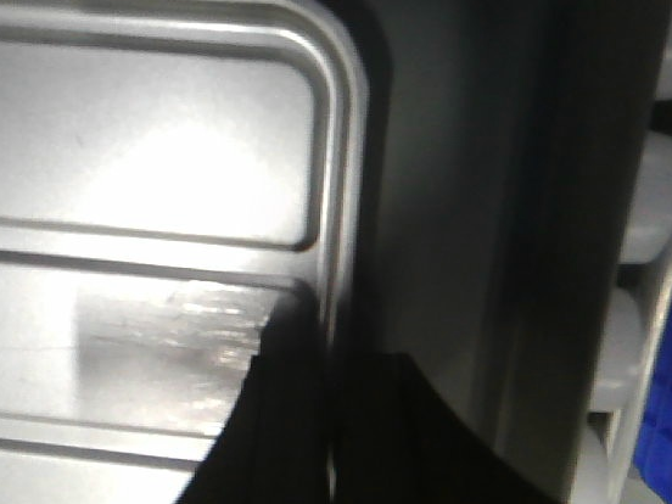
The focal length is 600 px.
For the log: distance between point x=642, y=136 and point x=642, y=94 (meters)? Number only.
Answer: 0.007
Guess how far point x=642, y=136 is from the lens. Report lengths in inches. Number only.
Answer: 3.9
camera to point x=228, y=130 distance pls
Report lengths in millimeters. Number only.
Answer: 108
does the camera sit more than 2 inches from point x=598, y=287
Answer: yep
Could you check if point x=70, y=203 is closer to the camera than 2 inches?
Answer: nope
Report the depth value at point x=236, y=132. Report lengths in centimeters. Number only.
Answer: 10.8
